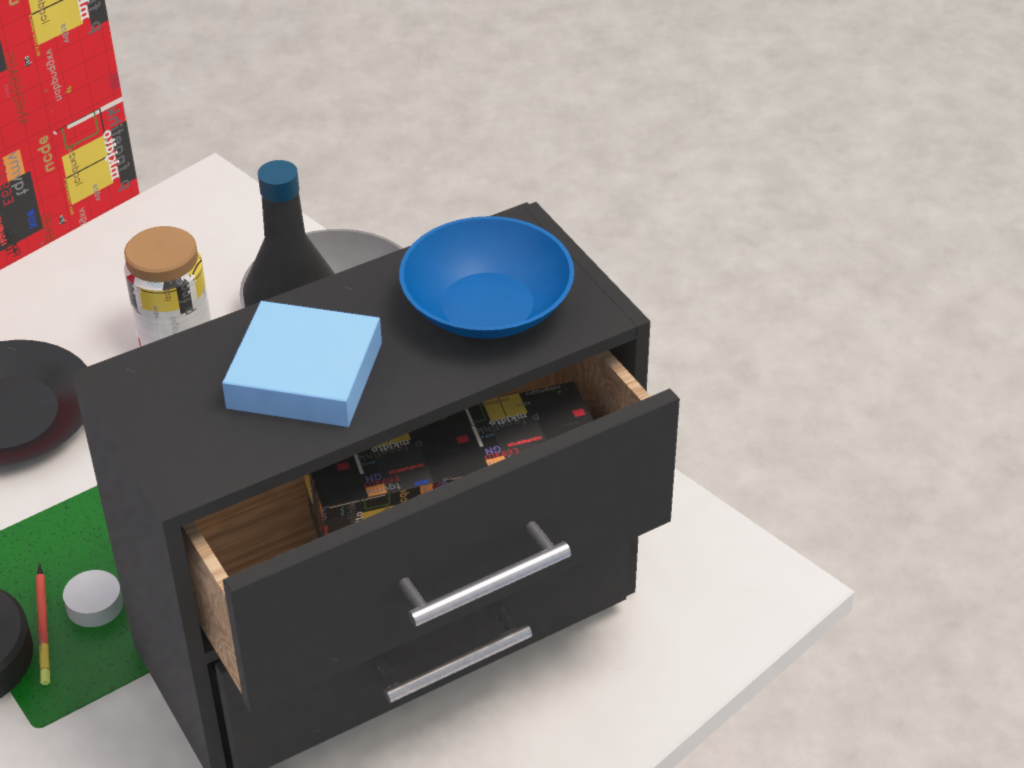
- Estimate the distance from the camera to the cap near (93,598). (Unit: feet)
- 5.0 feet
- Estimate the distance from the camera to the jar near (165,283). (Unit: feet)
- 5.5 feet
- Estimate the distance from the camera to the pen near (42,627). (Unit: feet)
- 5.0 feet
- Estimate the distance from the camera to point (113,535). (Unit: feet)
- 4.6 feet
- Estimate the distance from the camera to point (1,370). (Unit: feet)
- 5.7 feet
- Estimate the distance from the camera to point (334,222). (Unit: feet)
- 10.4 feet
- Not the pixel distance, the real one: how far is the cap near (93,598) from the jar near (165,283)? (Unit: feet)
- 1.0 feet
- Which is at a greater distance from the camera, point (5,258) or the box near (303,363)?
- point (5,258)
